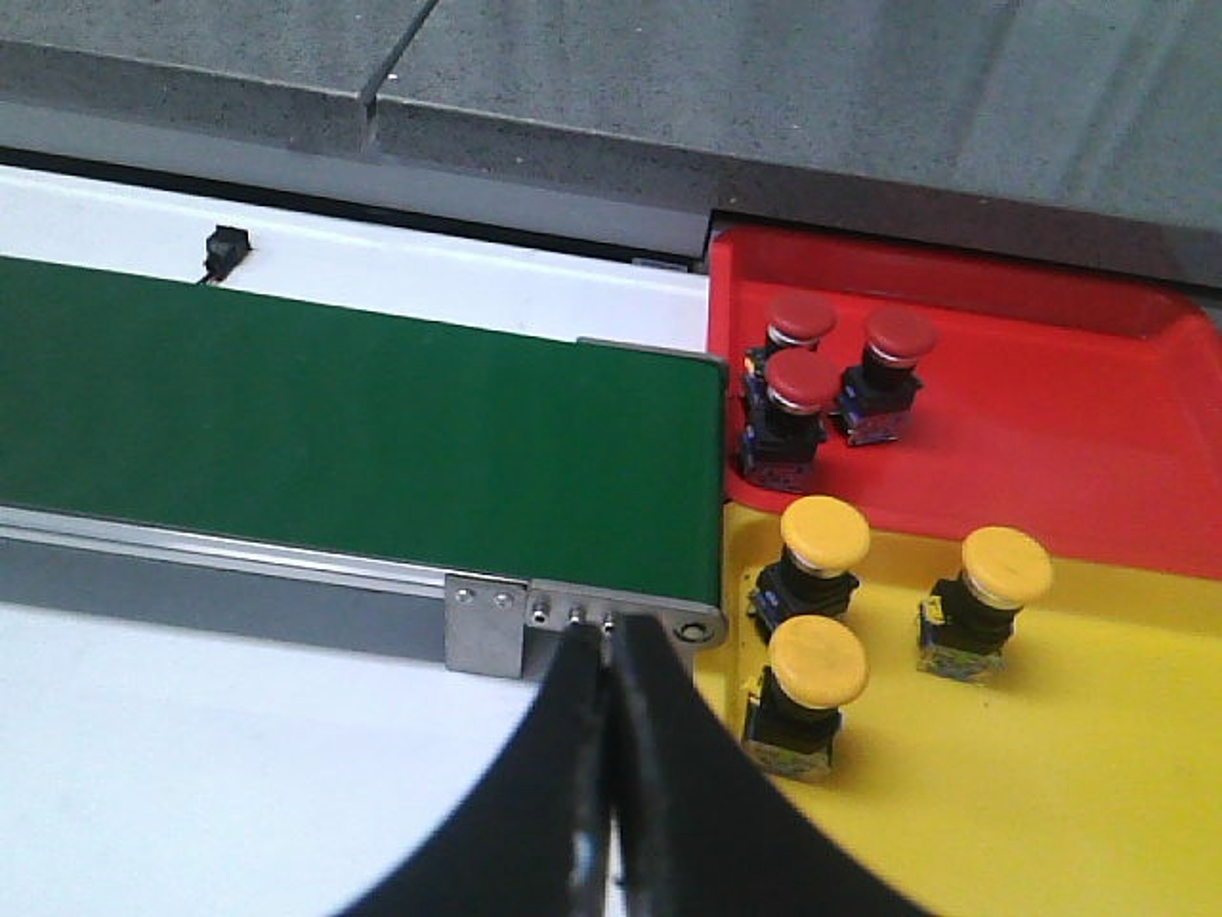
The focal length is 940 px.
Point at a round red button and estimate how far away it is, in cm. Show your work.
Pixel: (804, 377)
Edge pixels: (767, 361), (836, 395)
Apparent size = sqrt((836 - 767)^2 + (395 - 361)^2) = 77 px
Actual size: about 3.7 cm
Depth = focal length * actual size / apparent size = 940 * 3.7 / 77 = 45.2 cm
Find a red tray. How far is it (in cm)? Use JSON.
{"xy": [1066, 425], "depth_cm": 56.9}
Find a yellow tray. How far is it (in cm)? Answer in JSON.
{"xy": [1054, 788], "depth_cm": 40.3}
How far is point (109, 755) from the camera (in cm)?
37.8
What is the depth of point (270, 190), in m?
0.648
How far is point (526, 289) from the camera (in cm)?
61.7
